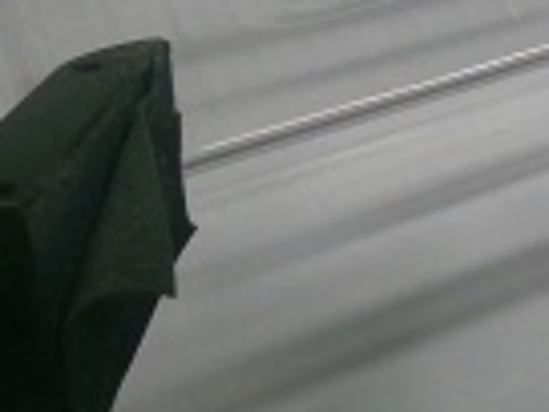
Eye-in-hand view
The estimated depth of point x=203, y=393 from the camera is 13.6 cm.
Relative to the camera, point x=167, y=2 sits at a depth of 11.7 cm.
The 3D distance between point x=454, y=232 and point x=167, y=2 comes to 6.4 cm.
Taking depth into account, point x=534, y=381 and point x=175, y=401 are 5.6 cm apart.
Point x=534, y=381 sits 13.7 cm from the camera.
